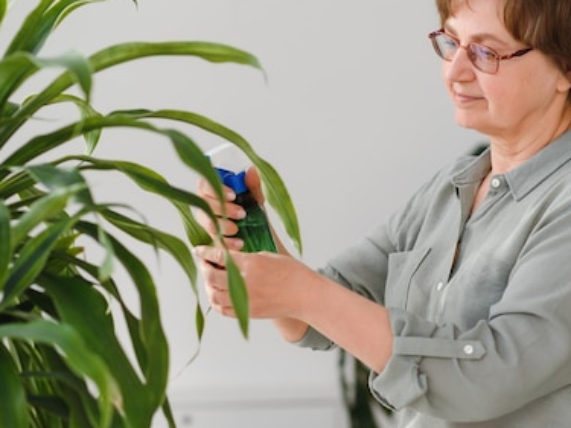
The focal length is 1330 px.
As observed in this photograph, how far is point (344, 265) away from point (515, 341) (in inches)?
21.4

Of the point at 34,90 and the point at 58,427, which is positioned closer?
the point at 58,427

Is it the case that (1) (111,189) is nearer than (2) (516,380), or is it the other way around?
(2) (516,380)

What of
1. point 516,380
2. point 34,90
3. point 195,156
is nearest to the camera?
point 195,156

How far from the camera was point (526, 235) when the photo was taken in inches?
74.0

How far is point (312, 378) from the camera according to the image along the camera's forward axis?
4.27 meters

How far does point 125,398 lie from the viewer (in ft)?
4.54

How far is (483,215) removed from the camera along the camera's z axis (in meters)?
2.02

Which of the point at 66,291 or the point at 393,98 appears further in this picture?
the point at 393,98

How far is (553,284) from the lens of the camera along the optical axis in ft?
5.76

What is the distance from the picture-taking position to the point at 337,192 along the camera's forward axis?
4294mm

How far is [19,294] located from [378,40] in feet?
9.97

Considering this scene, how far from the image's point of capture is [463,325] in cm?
191

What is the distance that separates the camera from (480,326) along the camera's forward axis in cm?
175

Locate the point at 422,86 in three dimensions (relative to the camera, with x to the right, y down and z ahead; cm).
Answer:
(45, -42, 433)

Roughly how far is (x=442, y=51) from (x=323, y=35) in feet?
7.60

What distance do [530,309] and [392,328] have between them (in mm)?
184

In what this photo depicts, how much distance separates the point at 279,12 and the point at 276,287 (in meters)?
2.72

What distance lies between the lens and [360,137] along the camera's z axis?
14.1 ft

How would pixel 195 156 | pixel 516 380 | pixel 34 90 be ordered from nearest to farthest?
pixel 195 156
pixel 516 380
pixel 34 90

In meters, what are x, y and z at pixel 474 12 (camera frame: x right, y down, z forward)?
(0.28, -0.29, 1.95)

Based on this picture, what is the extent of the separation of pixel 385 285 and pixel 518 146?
13.7 inches

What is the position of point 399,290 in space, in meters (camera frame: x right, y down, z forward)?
(0.18, 0.12, 2.10)
